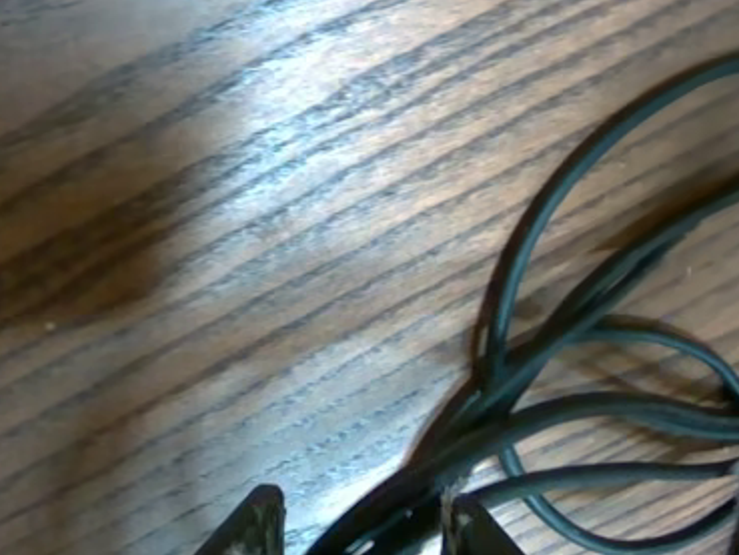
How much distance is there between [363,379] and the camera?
0.136m

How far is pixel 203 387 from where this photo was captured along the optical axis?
12.6cm

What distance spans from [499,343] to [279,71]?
0.234ft

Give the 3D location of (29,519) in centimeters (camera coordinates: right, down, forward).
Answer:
(-6.4, 4.6, 12.1)

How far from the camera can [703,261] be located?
6.17 inches

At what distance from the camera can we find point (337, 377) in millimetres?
134

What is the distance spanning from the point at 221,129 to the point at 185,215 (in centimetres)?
1.7

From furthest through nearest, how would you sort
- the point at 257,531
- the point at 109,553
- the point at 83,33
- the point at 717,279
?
the point at 717,279 > the point at 109,553 > the point at 83,33 > the point at 257,531

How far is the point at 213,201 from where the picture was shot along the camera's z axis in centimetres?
11.8

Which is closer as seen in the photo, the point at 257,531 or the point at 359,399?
the point at 257,531

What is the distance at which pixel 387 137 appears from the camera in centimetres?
12.5

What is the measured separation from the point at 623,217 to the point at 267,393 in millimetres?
87

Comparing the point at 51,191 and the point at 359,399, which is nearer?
the point at 51,191

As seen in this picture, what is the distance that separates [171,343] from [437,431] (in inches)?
2.41

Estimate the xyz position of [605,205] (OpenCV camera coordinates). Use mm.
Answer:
(52, -16, 144)

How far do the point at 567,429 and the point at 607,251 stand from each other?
0.145 feet

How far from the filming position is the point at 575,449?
0.158m

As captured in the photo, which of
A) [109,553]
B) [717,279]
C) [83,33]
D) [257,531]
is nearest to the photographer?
[257,531]

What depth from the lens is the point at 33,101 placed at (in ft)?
0.345

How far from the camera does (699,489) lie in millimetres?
176

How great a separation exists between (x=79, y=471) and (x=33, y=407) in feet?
0.050

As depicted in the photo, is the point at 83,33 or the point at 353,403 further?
the point at 353,403

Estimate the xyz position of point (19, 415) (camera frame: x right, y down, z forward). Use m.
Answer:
(-0.063, 0.025, 0.116)
